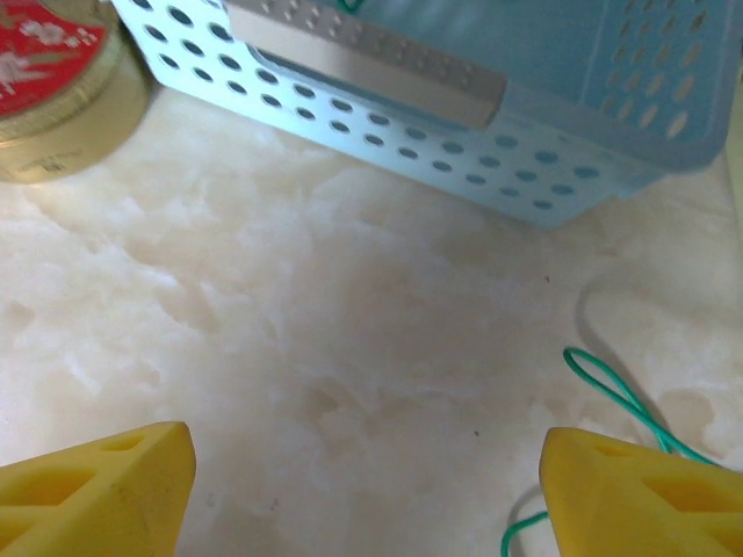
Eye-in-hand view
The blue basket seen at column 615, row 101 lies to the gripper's right.
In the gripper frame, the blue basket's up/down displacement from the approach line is 6 centimeters up.
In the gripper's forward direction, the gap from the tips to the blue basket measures 14 centimeters.
